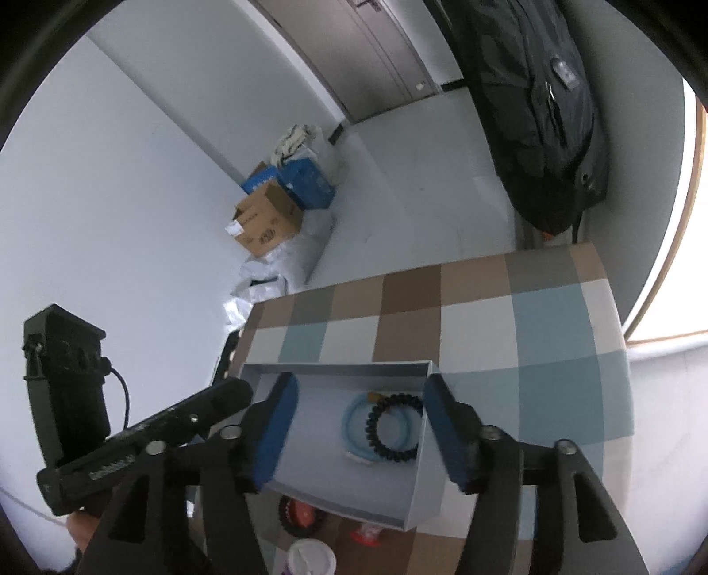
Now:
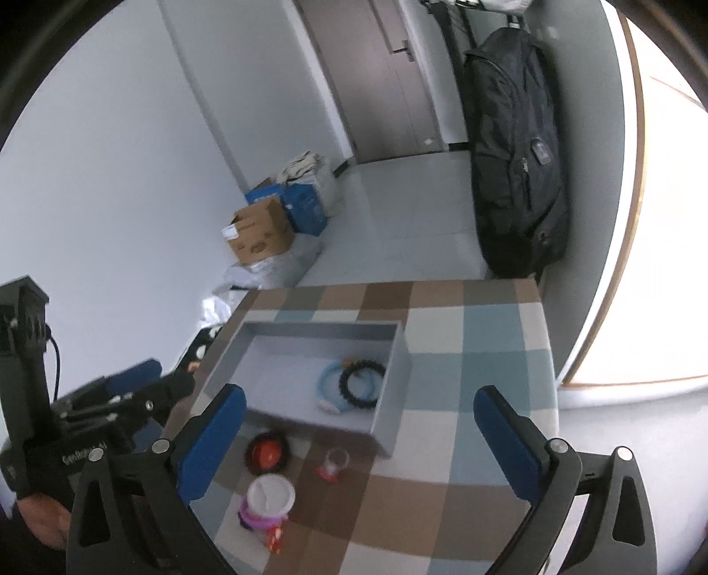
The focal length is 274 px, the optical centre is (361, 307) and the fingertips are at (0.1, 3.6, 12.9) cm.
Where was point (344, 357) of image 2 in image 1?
[370, 389]
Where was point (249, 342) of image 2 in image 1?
[257, 379]
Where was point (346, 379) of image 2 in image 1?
[375, 425]
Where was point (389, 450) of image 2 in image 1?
[434, 514]
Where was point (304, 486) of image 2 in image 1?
[343, 552]
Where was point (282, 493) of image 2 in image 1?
[322, 560]
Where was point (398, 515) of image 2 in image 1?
out of view
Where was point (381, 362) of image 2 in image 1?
[417, 395]
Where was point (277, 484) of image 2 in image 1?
[316, 551]
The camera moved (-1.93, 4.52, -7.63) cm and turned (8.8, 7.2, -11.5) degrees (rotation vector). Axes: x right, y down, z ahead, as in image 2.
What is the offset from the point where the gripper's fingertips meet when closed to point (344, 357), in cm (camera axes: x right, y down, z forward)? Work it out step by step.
Same point in image 1: (370, 389)
Lens distortion: small
With the camera's turn undone = (370, 389) rotated by (-8.8, -7.2, 11.5) degrees = (313, 435)
Parallax in y = 435 - 357 = 78 px
Pixels from centre = 435 - 307 = 128 px
Depth = (focal length * move down - pixels from centre * move ahead) / parallax = (274 * 4.52 - 128 * (-7.63)) / 78 = (1238.48 - (-976.64)) / 78 = 2215.12 / 78 = 28.4 cm
Right of the camera = (x - centre x) * depth / focal length = (344 - 361) * 28.4 / 274 = -1.8 cm
Down from the camera = (y - centre y) * depth / focal length = (357 - 307) * 28.4 / 274 = 5.2 cm
Offset = (right, down, depth) - fingertips = (-1.8, 5.2, 28.4) - (0.1, 3.6, 12.9) = (-1.9, 1.6, 15.5) cm
Between the fingers? no
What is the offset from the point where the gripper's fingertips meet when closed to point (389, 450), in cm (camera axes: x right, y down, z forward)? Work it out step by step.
Same point in image 1: (434, 514)
Lens distortion: too large to triangulate
Depth: about 19.1 cm
Right of the camera: about 2.1 cm
Down from the camera: about 11.1 cm
Offset = (right, down, depth) - fingertips = (2.1, 11.1, 19.1) - (0.1, 3.6, 12.9) = (2.0, 7.5, 6.2) cm
Between the fingers? no
